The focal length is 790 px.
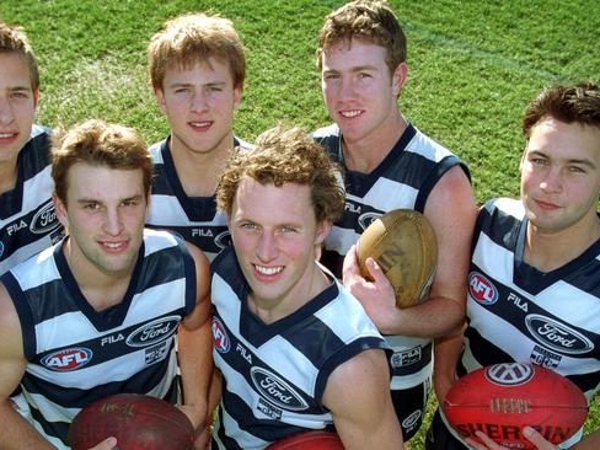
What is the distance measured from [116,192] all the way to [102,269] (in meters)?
0.31

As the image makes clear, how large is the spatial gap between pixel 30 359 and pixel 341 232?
150 centimetres

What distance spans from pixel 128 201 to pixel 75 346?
604 mm

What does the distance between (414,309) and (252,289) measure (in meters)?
0.72

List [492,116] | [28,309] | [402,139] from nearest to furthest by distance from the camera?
[28,309] < [402,139] < [492,116]

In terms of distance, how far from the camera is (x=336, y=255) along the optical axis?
3.77 metres

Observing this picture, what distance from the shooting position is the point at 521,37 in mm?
7904

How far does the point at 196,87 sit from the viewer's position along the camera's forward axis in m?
3.64

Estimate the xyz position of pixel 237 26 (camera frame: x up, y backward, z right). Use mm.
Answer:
(1995, -7896, -624)

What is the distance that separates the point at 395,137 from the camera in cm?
360

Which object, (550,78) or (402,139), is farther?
(550,78)

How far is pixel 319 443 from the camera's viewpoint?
9.41ft

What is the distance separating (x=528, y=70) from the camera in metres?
7.47

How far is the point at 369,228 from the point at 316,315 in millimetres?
580

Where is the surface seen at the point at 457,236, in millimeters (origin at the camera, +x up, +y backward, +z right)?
(-50, -3417, 679)

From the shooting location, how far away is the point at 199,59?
365cm

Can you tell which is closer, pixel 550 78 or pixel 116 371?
pixel 116 371

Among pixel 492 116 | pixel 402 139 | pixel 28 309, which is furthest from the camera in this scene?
pixel 492 116

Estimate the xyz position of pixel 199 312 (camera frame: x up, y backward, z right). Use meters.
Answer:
(-0.37, -3.32, -0.42)

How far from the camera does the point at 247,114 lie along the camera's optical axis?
6.85 metres

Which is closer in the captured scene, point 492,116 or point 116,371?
point 116,371

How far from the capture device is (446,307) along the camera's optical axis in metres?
3.39

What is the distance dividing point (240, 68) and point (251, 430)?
1727 mm
